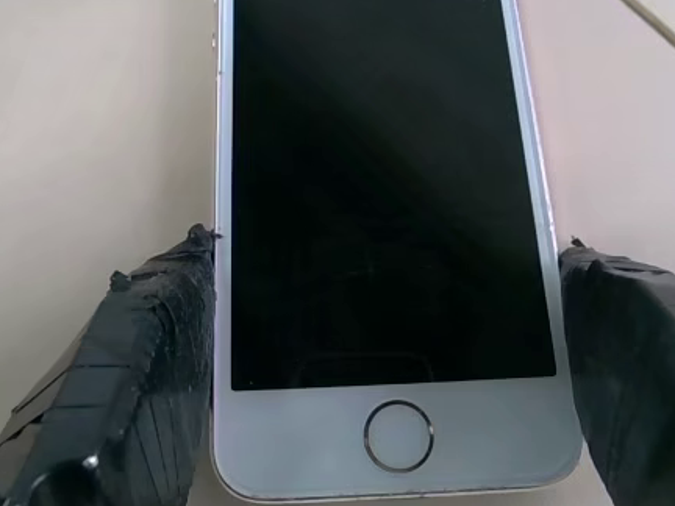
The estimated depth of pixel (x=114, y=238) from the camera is 0.11 metres.
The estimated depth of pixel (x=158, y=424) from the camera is 0.07 metres.
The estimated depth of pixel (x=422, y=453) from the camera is 0.09 metres.
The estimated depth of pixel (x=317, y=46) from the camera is 0.11 metres.
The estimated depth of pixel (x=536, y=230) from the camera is 0.10 metres.
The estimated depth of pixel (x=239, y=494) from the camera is 0.09 metres.
